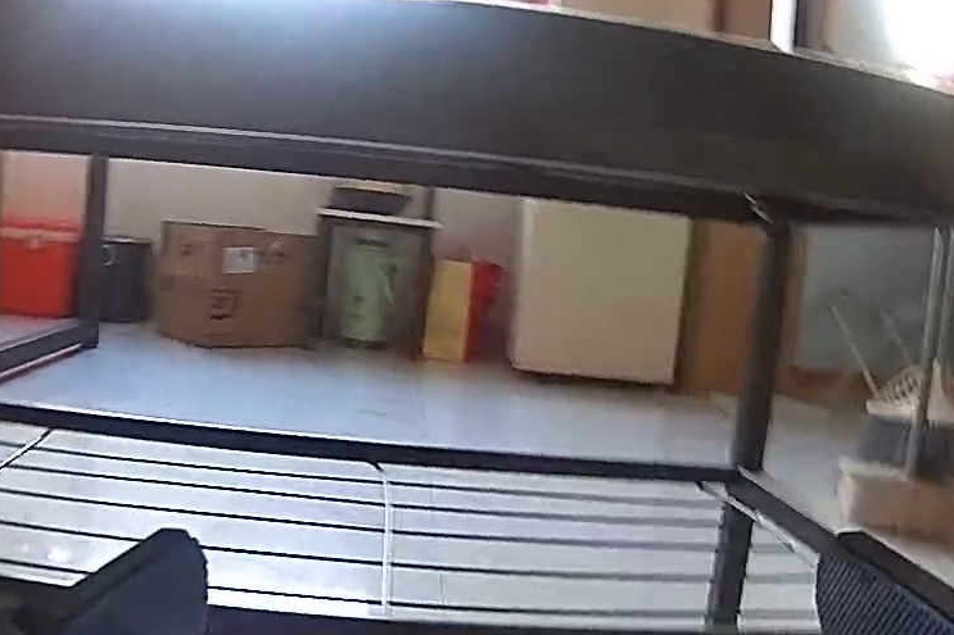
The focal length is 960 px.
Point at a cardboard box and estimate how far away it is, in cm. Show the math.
Position in the image: (242, 289)
Edge pixels: (155, 281), (315, 293)
Size in the image = sqrt((315 - 155)**2 + (293 - 281)**2) = 160 px
Real size ~ 50.0 cm
Distance = focal length * real size / size in the image = 960 * 50.0 / 160 = 300.0 cm
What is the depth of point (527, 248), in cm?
272.0
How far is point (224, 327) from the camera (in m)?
2.73
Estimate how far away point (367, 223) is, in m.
3.02
